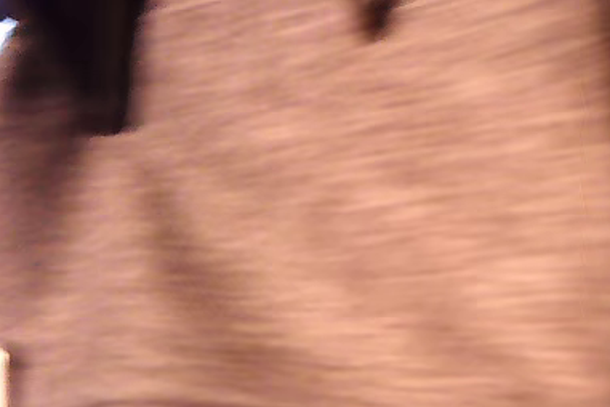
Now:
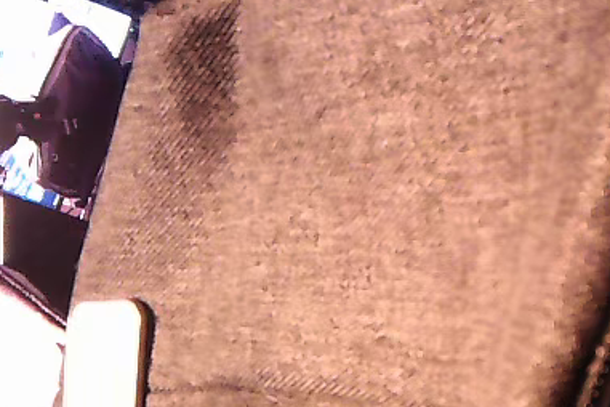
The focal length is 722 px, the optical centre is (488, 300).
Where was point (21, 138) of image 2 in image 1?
out of view
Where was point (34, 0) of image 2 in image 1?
out of view
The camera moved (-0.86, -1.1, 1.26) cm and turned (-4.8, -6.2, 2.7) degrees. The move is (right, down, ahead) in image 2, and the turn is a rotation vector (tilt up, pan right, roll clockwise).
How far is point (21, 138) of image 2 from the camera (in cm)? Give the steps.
Same point in image 1: out of view, so can't triangulate
Depth by eye ≈ 49.0 cm
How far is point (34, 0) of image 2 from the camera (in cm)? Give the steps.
Same point in image 1: out of view, so can't triangulate
Depth by eye ≈ 48.3 cm
